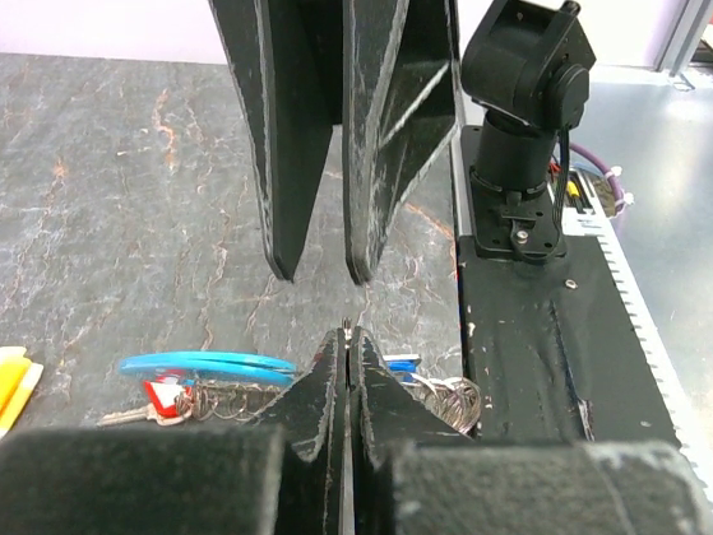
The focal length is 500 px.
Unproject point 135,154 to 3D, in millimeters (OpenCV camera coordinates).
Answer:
(-216, -110, 489)

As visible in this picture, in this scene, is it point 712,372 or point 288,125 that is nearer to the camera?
point 288,125

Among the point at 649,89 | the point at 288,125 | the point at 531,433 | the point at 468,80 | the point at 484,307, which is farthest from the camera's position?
the point at 649,89

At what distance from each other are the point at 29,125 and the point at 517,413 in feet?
1.815

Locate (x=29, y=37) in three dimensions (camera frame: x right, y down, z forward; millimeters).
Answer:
(-457, -322, 700)

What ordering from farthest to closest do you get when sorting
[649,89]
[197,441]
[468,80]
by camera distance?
[649,89]
[468,80]
[197,441]

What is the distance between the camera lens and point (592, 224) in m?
0.420

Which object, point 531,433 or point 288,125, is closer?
point 288,125

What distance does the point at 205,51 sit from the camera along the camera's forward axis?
2.256 ft

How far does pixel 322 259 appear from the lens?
38.4 cm

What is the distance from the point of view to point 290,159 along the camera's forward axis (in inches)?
6.10

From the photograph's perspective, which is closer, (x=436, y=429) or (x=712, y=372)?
(x=436, y=429)

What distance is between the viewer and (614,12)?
62.8cm

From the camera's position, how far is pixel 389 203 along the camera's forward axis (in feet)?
0.516

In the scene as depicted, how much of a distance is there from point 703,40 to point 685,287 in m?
0.511

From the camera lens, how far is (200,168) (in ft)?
1.549

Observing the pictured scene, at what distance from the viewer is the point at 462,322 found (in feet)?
1.136

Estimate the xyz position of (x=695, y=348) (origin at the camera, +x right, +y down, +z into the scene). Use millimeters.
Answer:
(224, 53, 326)

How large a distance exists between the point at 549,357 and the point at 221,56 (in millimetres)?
594

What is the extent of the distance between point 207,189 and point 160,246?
82 millimetres

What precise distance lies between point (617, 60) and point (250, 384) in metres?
0.652

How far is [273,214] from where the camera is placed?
0.146m

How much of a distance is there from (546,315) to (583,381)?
0.181ft
